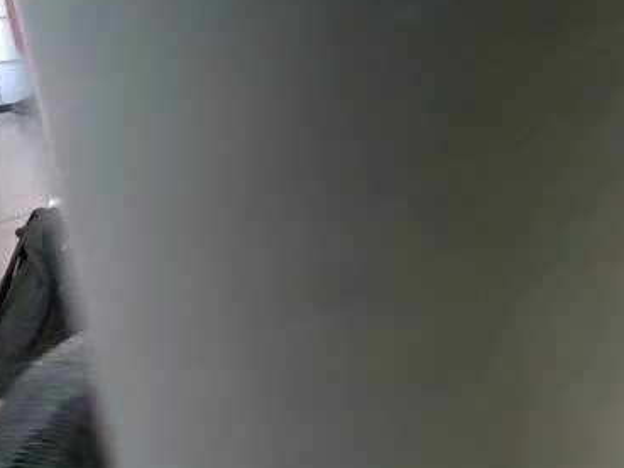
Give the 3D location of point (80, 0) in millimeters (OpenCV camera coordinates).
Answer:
(-13, -13, 38)

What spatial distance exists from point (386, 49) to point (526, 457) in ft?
0.090

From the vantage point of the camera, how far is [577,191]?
0.038 meters

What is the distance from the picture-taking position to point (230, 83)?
0.036 m

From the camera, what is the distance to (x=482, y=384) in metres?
0.042

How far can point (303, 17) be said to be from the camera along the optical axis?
3.5cm

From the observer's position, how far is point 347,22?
0.035 m

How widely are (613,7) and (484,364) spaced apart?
0.020 metres

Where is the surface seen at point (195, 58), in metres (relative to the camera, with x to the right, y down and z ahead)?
(-0.006, -0.009, 0.036)

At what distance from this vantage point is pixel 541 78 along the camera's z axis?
1.41 inches

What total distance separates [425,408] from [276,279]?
0.012 metres

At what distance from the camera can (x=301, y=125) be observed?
3.6 centimetres

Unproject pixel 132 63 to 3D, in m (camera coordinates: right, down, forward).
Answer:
(-0.010, -0.009, 0.038)

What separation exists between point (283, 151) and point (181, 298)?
1.2 cm

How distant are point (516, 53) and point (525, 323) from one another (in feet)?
0.050

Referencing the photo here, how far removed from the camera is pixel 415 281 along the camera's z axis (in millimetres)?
39

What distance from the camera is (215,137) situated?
3.7 cm
